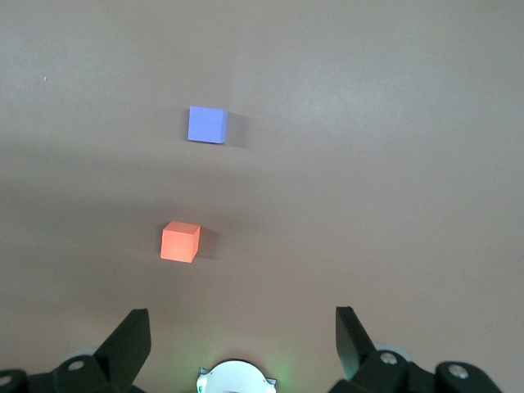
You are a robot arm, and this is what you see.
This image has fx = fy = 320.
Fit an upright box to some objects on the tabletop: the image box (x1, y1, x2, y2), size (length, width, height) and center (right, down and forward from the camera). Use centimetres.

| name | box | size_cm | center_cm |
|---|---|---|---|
| orange cube | [160, 221, 201, 263] | [7.0, 6.9, 6.0] | [-16.0, 8.7, 65.1] |

